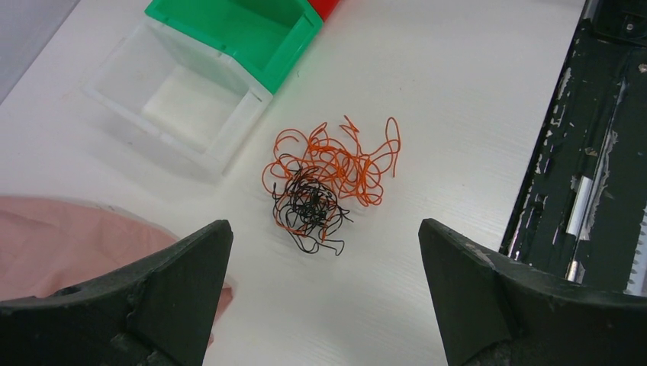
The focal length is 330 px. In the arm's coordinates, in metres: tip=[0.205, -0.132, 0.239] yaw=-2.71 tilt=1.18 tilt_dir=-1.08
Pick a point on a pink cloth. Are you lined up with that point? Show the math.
Pink cloth: pixel (68, 242)
Going straight down, the gripper lands at: (356, 259)
Gap right in the image ≈ -0.319 m
Gap up in the image ≈ 0.018 m
Image right, in the arm's axes = (cos(yaw), sin(yaw)) = (cos(-2.71), sin(-2.71)) = (-0.908, -0.418)
Image up, in the arm's axes = (-sin(yaw), cos(yaw)) = (0.418, -0.908)
Move = gap right × image right + gap up × image up = -0.319 × (-0.908, -0.418) + 0.018 × (0.418, -0.908) = (0.297, 0.117) m
New position = tip + move = (0.205, -0.132) + (0.297, 0.117) = (0.502, -0.015) m
Length of the move = √(0.297² + 0.117²) = 0.319 m
Lined up (within 0.02 m)? 0.319 ≥ 0.02, so no
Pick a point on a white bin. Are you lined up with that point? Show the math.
White bin: pixel (181, 89)
Going straight down, the gripper lands at: (356, 259)
Gap right in the image ≈ -0.235 m
Gap up in the image ≈ 0.231 m
Image right, in the arm's axes = (cos(yaw), sin(yaw)) = (cos(-2.71), sin(-2.71)) = (-0.908, -0.418)
Image up, in the arm's axes = (-sin(yaw), cos(yaw)) = (0.418, -0.908)
Move = gap right × image right + gap up × image up = -0.235 × (-0.908, -0.418) + 0.231 × (0.418, -0.908) = (0.310, -0.112) m
New position = tip + move = (0.205, -0.132) + (0.310, -0.112) = (0.515, -0.244) m
Length of the move = √(0.310² + (-0.112)²) = 0.330 m
Lined up (within 0.02 m)? 0.330 ≥ 0.02, so no
